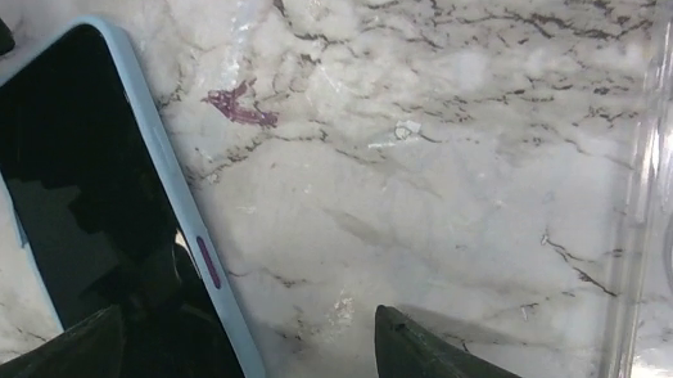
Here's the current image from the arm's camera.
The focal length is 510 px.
Along the direction of approach, how far does the light blue case at (x=138, y=93) lie ahead of the tips? Reply in plain English.
About 0.073 m.
What is the distance that the fingertips are from the phone at (x=109, y=221)? Reply in plain English.
Looks like 0.068 m.
Give the lateral move that would center the gripper on the light blue case at (x=138, y=93). Reply in plain English.
Should be 0.038 m left.
